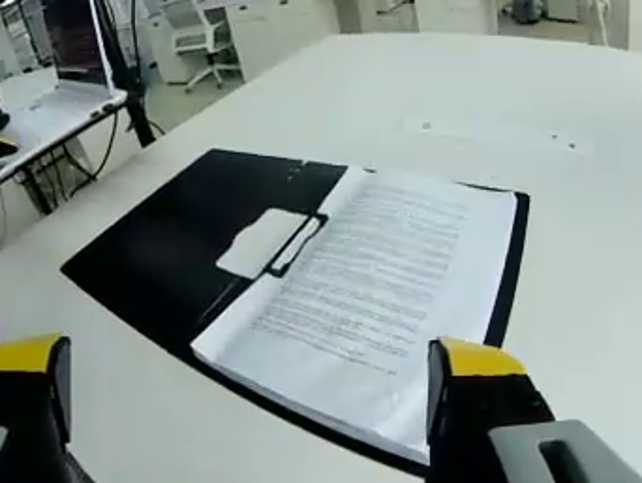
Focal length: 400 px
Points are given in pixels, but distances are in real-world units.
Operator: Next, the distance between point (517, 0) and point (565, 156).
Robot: About 431.6 centimetres.
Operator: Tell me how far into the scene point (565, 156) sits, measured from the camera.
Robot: 45.4 centimetres or so.
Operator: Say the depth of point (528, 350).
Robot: About 27.8 centimetres from the camera.
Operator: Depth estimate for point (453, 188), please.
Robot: I'd say 43.6 centimetres.
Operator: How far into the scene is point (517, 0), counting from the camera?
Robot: Approximately 344.4 centimetres.
